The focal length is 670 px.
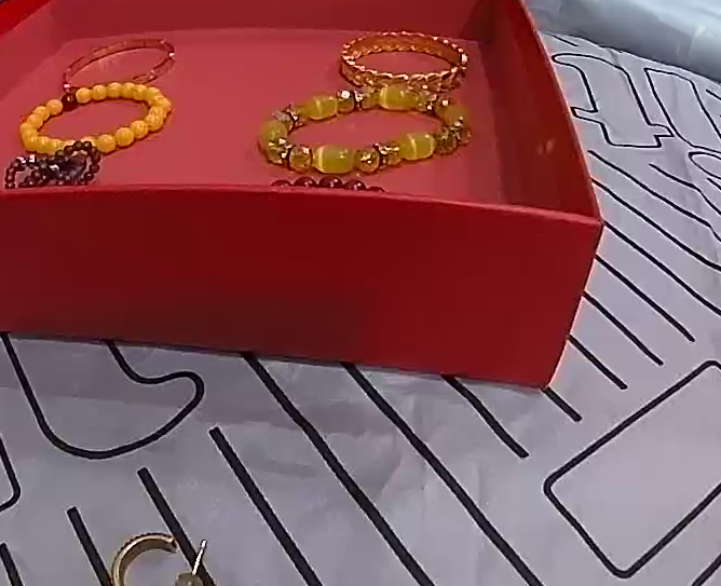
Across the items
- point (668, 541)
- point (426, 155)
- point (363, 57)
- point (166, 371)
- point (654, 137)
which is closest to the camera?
point (668, 541)

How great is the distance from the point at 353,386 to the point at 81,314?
72 millimetres

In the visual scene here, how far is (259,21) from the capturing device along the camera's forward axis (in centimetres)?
33.9

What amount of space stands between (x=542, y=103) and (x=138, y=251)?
4.96 inches

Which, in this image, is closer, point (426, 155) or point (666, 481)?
point (666, 481)

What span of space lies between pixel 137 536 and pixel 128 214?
68 mm

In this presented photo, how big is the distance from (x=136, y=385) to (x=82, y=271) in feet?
0.10

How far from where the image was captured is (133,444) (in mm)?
146

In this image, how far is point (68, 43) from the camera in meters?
0.34

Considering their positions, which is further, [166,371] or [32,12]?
[32,12]

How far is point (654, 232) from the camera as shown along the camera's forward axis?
21.8 centimetres

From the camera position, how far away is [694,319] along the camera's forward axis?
187mm

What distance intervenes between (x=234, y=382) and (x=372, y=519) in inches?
1.94

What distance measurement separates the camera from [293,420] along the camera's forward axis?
0.499ft

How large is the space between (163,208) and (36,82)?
0.23 m

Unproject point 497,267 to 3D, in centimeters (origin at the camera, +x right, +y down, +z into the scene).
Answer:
(2.8, -0.6, 13.7)

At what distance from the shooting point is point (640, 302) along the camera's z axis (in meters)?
0.19

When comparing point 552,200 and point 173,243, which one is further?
point 552,200

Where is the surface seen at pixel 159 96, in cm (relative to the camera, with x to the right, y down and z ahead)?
(-8.1, -8.7, 26.9)

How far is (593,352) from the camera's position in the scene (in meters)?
0.17

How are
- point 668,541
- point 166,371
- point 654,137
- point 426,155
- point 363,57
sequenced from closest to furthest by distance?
point 668,541 → point 166,371 → point 426,155 → point 654,137 → point 363,57

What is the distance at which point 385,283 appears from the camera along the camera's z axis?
0.14 meters

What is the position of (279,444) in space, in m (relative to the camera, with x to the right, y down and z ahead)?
(-0.018, 0.034, 0.147)
